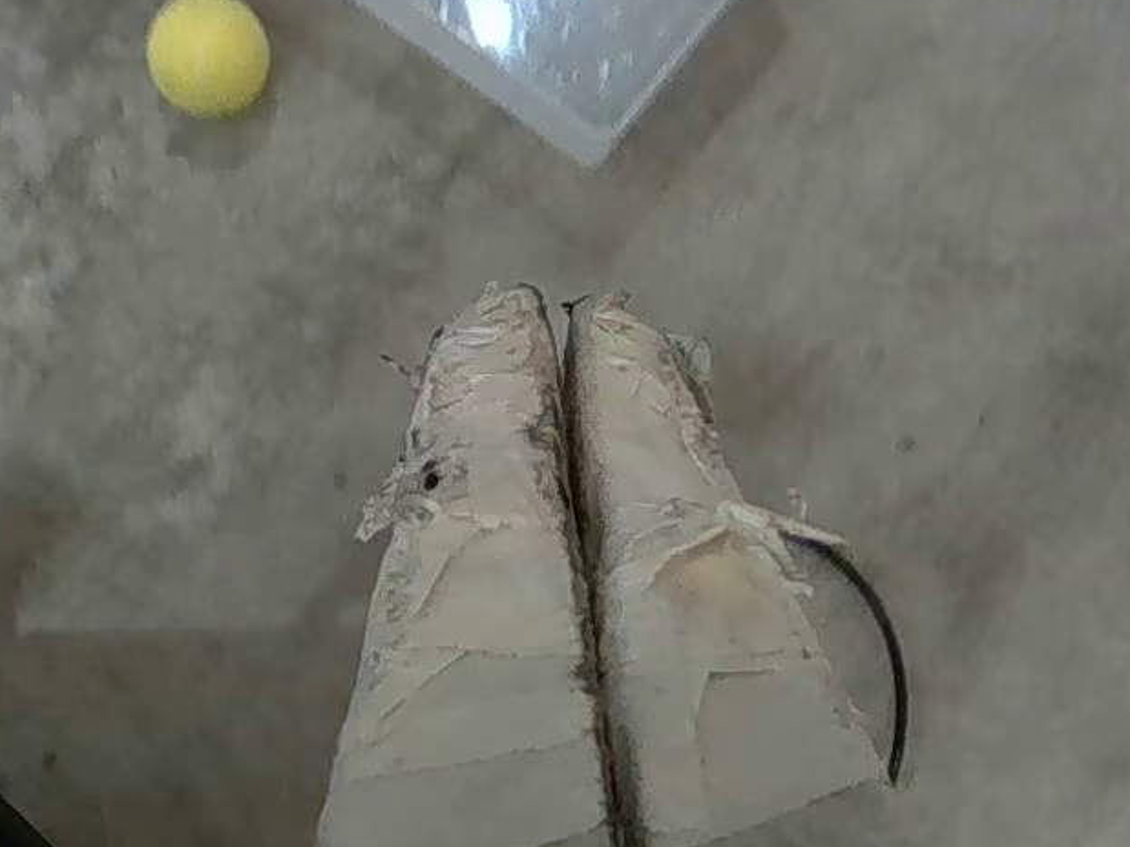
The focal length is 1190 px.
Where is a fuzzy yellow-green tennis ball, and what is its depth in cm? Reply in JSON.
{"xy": [210, 48], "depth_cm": 61.2}
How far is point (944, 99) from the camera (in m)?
0.65
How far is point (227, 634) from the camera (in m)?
0.62
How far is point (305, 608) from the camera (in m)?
0.62
